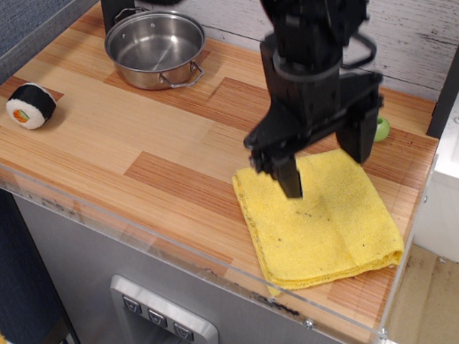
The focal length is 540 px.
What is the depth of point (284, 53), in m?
0.316
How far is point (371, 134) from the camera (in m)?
0.376
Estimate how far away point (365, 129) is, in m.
0.368
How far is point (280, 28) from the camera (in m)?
0.303
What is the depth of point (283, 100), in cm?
35.6
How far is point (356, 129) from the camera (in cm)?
37.3
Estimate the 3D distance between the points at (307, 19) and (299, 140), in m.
0.098
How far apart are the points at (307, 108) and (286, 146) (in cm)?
3.7
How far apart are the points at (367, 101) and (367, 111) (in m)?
0.008
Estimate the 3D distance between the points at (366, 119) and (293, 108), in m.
0.054
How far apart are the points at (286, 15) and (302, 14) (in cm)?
0.9
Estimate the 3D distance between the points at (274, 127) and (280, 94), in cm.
2.3
